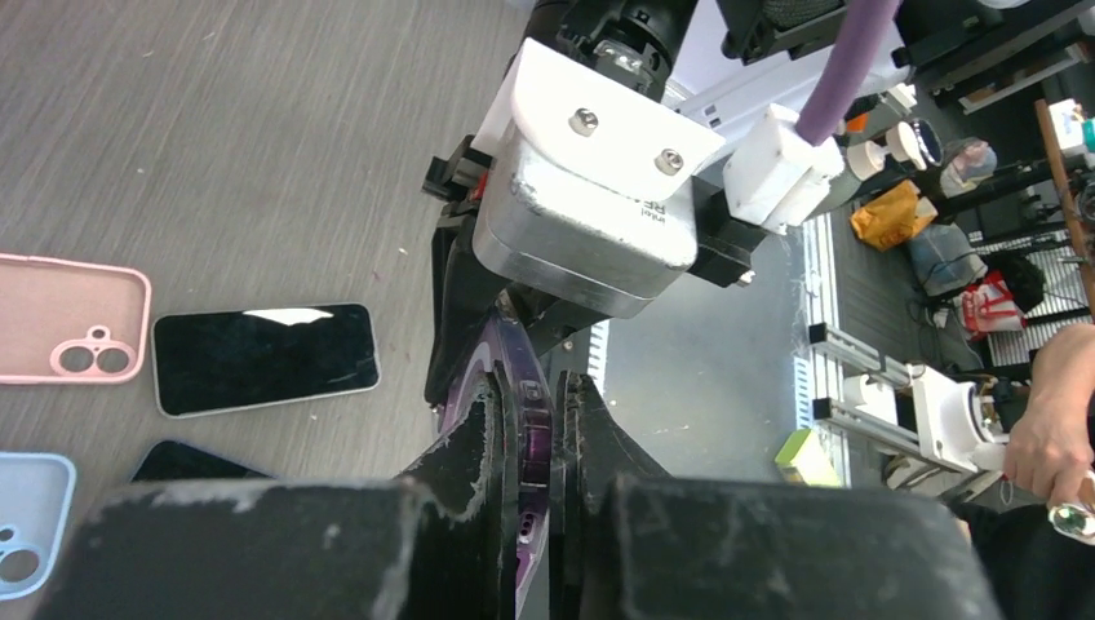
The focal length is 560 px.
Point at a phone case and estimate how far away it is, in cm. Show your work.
Pixel: (74, 304)
Edges: (75, 262), (75, 382)
Span in pixels = 382 - 262 = 120 px
True span ≈ 7.6 cm
Depth = focal length * true span / span in pixels = 560 * 7.6 / 120 = 35.5 cm
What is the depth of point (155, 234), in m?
0.384
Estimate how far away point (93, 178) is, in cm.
37.2
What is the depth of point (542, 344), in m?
0.216
